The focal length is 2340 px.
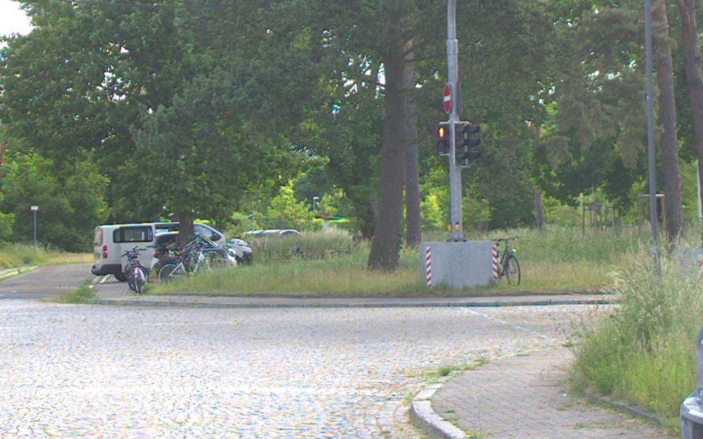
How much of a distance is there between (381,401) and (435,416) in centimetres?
293

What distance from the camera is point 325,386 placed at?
22.6 metres

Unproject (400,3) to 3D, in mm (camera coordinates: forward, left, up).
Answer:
(55290, -1153, 5055)

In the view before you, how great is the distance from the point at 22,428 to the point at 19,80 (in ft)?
159

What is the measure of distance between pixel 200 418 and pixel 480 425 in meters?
2.76

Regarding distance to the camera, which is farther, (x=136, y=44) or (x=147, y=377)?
(x=136, y=44)

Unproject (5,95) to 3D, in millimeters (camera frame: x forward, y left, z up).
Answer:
(66893, 9933, 3558)

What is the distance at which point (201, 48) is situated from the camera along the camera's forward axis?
6447 centimetres

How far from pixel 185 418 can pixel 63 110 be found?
4918 centimetres

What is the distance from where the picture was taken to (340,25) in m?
53.9

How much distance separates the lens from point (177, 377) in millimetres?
23740

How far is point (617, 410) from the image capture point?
57.8ft

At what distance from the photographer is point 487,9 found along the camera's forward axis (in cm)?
4990

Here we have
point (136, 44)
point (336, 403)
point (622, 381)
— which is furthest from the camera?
point (136, 44)

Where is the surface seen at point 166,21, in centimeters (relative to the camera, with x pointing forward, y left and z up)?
(6428, 509, 542)

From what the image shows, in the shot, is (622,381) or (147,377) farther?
(147,377)

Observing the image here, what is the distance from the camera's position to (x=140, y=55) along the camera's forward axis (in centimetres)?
6781

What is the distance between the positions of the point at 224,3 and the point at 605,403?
3657 cm

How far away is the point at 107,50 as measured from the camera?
2558 inches

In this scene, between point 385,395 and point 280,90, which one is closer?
point 385,395

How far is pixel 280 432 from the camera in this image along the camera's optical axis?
17691 millimetres

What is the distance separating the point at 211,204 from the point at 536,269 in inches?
597

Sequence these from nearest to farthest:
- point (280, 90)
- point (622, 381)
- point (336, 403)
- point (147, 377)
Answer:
point (622, 381), point (336, 403), point (147, 377), point (280, 90)
